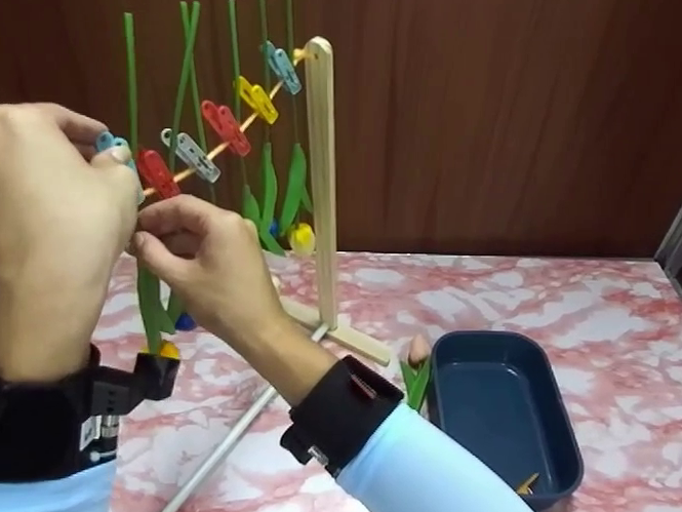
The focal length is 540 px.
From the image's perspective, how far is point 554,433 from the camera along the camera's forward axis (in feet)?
2.293

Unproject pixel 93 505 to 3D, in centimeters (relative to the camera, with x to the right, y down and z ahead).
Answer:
(-13.6, 13.7, 30.1)

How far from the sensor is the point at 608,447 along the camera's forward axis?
71.0 centimetres

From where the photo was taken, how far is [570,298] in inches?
36.29

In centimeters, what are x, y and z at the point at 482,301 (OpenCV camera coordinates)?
(24.3, 7.8, 91.2)

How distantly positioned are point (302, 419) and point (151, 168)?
0.700 ft

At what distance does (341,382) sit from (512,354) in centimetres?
46.7

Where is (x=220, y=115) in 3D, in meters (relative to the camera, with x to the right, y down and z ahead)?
(-0.100, -0.116, 0.455)

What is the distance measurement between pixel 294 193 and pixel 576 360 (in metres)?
0.518

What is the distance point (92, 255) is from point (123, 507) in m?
0.491

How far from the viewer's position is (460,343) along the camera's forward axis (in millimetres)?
776

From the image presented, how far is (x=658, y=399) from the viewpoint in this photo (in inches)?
30.32

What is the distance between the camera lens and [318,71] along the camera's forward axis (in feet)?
1.771

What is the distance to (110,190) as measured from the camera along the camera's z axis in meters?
0.297

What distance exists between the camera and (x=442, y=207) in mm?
968

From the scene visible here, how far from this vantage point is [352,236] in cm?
101.7
